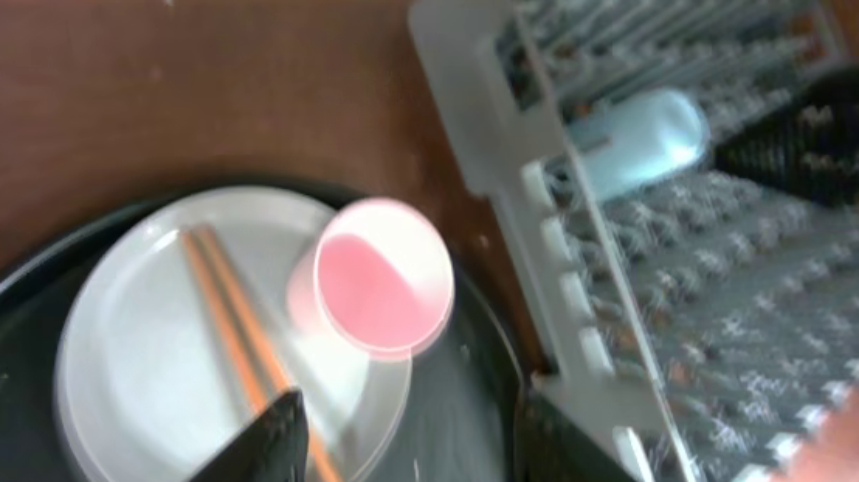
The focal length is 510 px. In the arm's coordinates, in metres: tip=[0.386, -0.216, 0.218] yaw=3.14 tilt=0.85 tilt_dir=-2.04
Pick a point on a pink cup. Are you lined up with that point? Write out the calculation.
Pink cup: at (371, 290)
Spot straight below the gripper: (233, 389)
Gap right in the picture ~ 0.063 m
Gap up in the picture ~ 0.055 m
Picture right, in the arm's axes = (cos(yaw), sin(yaw)) = (cos(3.14), sin(3.14)) = (-1.000, 0.002)
Picture up, in the arm's axes = (-sin(yaw), cos(yaw)) = (-0.002, -1.000)
Move = gap right * picture right + gap up * picture up = 0.063 * (-1.000, 0.002) + 0.055 * (-0.002, -1.000) = (-0.063, -0.055) m
New position = tip + move = (0.386, -0.216) + (-0.063, -0.055) = (0.323, -0.271) m
Distance to move = sqrt((-0.063)**2 + (-0.055)**2) = 0.084 m
Lined up (within 0.02 m)? 0.084 >= 0.02, so no
